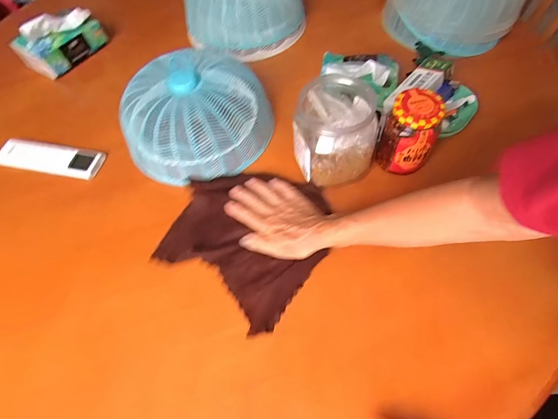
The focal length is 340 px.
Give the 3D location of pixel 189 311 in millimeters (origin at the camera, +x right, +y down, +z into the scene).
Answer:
(-113, 131, 453)

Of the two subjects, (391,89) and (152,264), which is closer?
(152,264)

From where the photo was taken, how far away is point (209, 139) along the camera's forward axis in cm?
48.8

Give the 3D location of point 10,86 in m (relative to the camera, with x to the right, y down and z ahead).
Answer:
(-0.512, -0.237, 0.681)

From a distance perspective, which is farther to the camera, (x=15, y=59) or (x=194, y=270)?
(x=15, y=59)

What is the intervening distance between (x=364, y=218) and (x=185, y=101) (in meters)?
0.30

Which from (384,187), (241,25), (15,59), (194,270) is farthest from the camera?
(15,59)

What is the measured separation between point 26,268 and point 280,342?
1.199ft

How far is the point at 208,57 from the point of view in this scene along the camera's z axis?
20.37 inches

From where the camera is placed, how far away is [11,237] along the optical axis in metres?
0.52

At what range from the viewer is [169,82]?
0.51 m

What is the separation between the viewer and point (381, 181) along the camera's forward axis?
0.54 m

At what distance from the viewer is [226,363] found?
420 millimetres

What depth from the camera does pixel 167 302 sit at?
0.46 metres

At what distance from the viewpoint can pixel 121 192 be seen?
1.752ft

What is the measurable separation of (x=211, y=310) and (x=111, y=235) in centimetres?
18.7

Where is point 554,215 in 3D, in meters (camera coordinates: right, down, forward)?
(0.195, 0.004, 0.234)

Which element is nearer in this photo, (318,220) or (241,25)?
(318,220)

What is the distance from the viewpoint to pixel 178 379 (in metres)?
0.42

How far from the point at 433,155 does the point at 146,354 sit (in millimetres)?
499

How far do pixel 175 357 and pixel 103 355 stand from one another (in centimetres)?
8.9

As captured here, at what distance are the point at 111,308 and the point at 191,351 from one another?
12.4cm

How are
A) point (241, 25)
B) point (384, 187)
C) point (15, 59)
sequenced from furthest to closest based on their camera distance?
point (15, 59)
point (241, 25)
point (384, 187)
